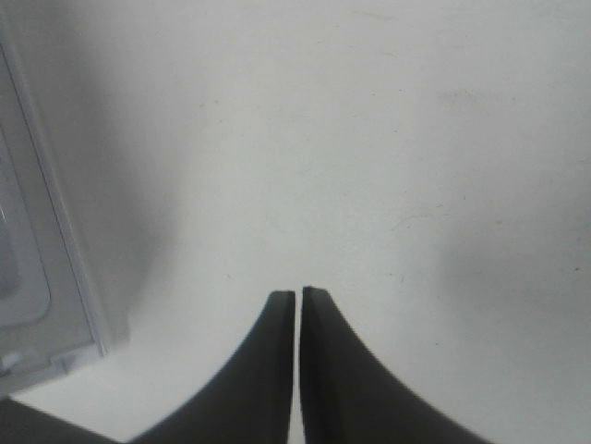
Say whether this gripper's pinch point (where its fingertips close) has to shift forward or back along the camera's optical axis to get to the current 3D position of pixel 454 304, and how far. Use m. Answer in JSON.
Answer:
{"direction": "forward", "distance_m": 0.101}

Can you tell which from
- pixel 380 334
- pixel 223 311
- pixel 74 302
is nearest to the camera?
pixel 380 334

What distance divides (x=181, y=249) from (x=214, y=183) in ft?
0.151

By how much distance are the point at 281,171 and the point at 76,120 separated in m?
0.165

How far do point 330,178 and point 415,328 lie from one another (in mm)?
88

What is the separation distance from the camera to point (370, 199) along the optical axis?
0.240 m

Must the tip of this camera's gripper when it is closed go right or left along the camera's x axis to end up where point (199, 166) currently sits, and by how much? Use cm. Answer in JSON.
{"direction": "left", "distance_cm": 5.9}

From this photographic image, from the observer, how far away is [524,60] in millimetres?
215

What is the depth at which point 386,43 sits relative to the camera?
0.241 metres

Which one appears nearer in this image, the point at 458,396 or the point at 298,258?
the point at 458,396

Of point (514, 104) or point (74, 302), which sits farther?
point (74, 302)

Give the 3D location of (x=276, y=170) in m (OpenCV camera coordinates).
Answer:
(-0.011, -0.019, 0.262)

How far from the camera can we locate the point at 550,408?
8.07 inches

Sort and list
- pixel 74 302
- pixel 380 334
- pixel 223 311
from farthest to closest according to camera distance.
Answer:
1. pixel 74 302
2. pixel 223 311
3. pixel 380 334

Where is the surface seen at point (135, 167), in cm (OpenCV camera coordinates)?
(-10.5, -2.4, 30.3)

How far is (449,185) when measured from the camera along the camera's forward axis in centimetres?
22.5

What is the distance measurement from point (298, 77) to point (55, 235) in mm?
196

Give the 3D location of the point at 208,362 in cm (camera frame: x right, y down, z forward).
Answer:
(-5.1, 9.3, 27.2)

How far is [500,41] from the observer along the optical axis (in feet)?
0.719

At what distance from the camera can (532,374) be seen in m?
0.208

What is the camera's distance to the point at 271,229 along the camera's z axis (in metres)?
0.261

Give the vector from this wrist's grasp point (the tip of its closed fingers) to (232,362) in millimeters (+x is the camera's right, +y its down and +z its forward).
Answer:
(-12, -3, -37)

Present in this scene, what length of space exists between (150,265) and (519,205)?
21.3 cm

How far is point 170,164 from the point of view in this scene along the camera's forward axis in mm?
292

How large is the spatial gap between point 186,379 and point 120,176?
0.137 meters

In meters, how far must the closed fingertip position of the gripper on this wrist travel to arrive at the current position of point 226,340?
0.160
